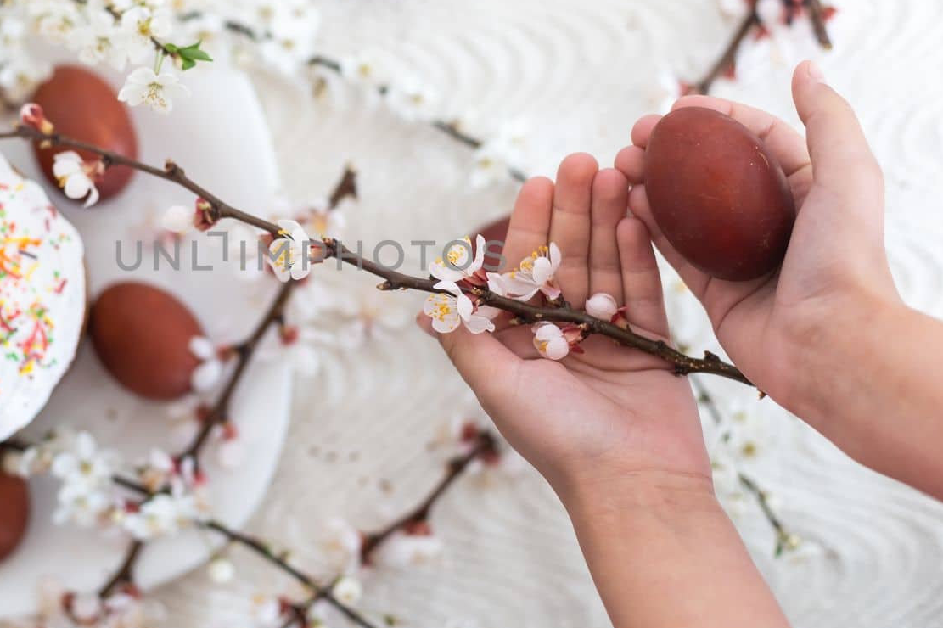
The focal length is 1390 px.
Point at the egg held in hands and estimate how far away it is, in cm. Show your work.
Location: (719, 194)
Edges: (668, 114), (767, 273)
Size in the image = √((767 − 668)² + (273 − 114)²) = 187 px
True size ≈ 5.7 cm
Distance from the camera = focal length × true size / size in the image = 1390 × 5.7 / 187 = 42.4 cm
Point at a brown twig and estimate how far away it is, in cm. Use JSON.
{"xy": [378, 270], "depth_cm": 38.9}
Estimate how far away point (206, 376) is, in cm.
53.0
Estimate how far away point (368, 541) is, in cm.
56.0
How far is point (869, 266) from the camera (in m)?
0.402
